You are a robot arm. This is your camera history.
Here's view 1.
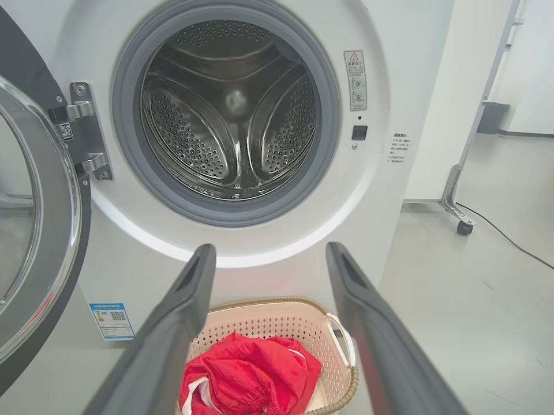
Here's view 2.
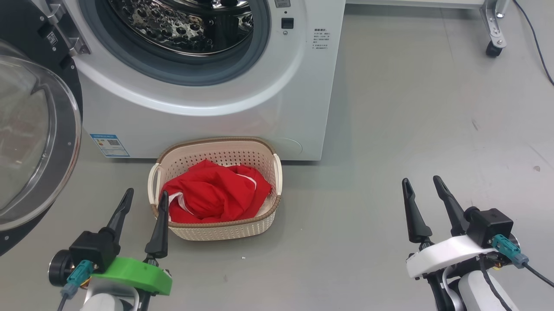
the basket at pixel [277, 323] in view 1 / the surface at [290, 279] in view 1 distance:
10 cm
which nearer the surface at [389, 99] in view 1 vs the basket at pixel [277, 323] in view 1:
The surface at [389, 99] in view 1
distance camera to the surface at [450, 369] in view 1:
69 cm
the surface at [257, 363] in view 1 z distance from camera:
49 cm
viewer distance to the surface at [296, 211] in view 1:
52 cm
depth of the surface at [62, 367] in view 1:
48 cm
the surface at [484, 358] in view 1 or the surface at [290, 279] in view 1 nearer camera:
The surface at [290, 279] in view 1
